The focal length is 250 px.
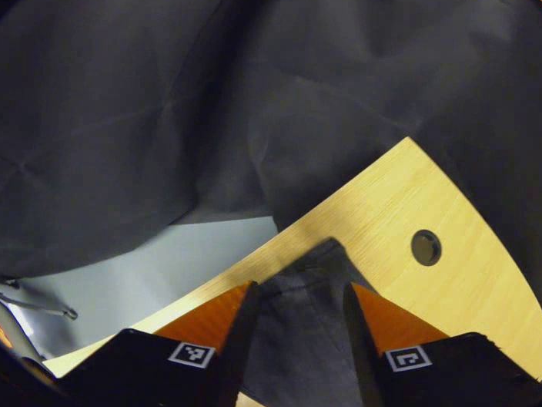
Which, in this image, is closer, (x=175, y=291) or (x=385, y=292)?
(x=385, y=292)

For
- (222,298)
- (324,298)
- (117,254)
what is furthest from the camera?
(117,254)

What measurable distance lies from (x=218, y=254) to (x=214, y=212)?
24.9 cm

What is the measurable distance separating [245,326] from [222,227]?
101.3 centimetres

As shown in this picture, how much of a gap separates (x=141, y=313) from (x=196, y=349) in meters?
1.151

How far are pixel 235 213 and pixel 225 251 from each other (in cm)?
21.8

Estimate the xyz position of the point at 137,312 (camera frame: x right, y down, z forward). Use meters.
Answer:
(-0.632, 0.576, 0.917)

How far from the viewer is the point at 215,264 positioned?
1.053 metres

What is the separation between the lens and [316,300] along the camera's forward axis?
0.281 meters

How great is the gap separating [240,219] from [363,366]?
41.57 inches

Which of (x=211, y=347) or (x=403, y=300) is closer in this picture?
(x=211, y=347)

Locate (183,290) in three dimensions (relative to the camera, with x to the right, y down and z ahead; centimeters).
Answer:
(-39.8, 44.0, 99.6)

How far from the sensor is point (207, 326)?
0.323 feet

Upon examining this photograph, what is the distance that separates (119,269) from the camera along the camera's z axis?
38.56 inches

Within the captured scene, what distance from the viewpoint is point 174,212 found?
798mm

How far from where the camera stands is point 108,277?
0.955 metres

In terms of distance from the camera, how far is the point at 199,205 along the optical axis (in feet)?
2.794

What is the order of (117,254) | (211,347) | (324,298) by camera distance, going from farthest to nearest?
(117,254) → (324,298) → (211,347)

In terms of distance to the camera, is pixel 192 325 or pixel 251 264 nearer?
pixel 192 325

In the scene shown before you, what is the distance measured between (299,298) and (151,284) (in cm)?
95.9

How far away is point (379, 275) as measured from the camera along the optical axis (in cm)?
31.7

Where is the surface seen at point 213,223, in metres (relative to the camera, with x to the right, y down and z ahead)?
(-0.262, 0.107, 1.099)

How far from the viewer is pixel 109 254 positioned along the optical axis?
35.69 inches
